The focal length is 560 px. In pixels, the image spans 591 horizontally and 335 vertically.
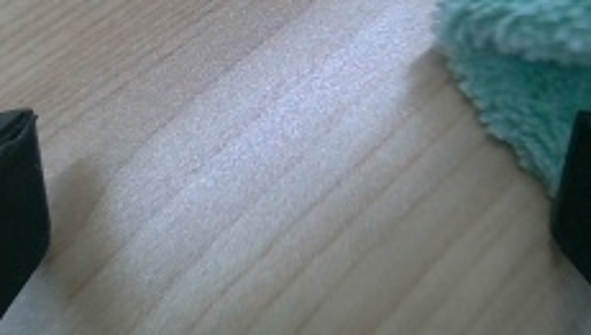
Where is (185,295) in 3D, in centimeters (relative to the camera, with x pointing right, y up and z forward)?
(-2.0, -2.2, 9.8)

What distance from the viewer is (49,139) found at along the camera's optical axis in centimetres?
10.4

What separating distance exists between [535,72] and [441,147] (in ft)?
0.07

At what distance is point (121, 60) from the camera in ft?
0.36

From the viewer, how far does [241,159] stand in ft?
0.34

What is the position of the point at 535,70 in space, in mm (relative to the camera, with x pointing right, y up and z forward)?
(40, 16, 94)

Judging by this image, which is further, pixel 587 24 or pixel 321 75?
pixel 321 75

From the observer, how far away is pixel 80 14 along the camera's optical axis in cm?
11.1

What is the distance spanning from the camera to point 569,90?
9.3 cm

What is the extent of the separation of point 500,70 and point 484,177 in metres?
0.02

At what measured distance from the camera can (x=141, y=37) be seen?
110mm

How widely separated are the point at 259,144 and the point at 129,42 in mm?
34

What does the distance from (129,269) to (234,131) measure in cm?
3.2

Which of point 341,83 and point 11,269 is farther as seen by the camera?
point 341,83

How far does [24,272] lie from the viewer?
0.272ft

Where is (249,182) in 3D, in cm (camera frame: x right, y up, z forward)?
(-0.9, -0.3, 10.4)

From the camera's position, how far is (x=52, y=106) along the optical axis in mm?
106

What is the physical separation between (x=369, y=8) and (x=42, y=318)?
8.6 centimetres

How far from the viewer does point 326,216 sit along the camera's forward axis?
0.337 feet

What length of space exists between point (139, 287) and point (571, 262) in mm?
74

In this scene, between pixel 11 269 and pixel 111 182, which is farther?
pixel 111 182
